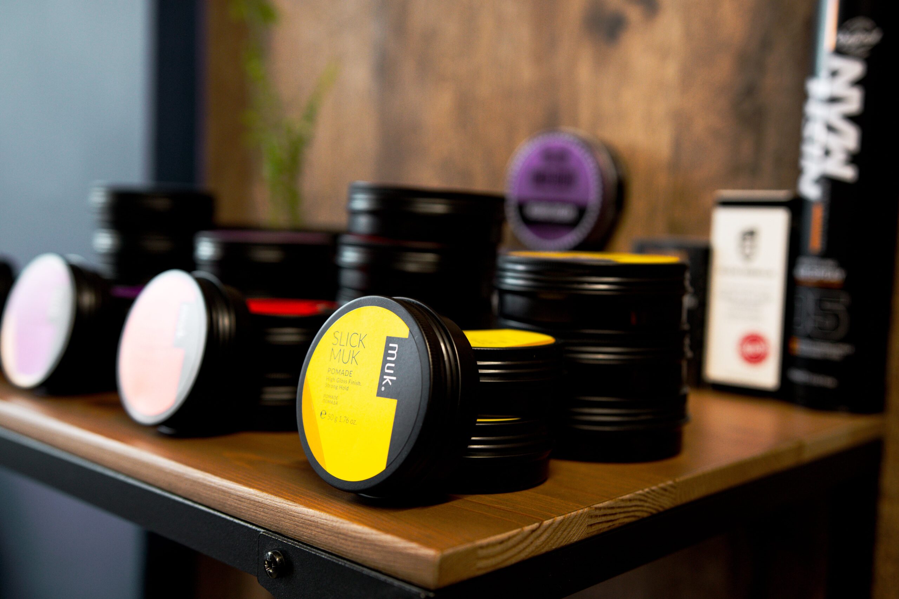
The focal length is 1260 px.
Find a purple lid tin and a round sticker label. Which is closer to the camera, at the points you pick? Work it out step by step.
Purple lid tin: pixel (562, 191), depth ~ 81.1 cm
Round sticker label: pixel (162, 346), depth ~ 58.9 cm
Comparison: 58.9 < 81.1
Closer to the camera: round sticker label
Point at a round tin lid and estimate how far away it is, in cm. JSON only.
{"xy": [383, 397], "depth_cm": 48.9}
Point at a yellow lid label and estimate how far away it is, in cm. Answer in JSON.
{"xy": [360, 393], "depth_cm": 49.7}
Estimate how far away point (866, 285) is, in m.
0.659
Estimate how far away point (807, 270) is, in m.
0.677
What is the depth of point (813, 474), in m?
0.616
